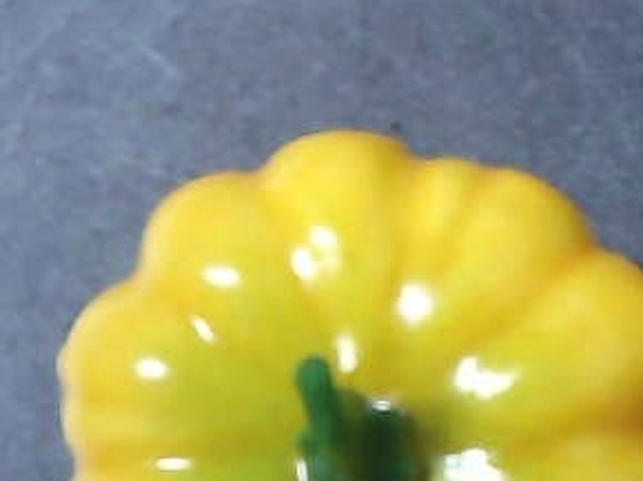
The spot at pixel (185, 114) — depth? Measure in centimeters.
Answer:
17.3 cm or so.
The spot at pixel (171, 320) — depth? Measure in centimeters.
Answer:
10.5 cm or so.
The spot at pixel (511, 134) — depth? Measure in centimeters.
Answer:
16.6 cm or so.
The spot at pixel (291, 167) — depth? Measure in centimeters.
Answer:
11.2 cm or so.
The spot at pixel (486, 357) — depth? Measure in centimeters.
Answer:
10.1 cm or so.
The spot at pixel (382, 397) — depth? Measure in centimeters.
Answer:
10.1 cm or so.
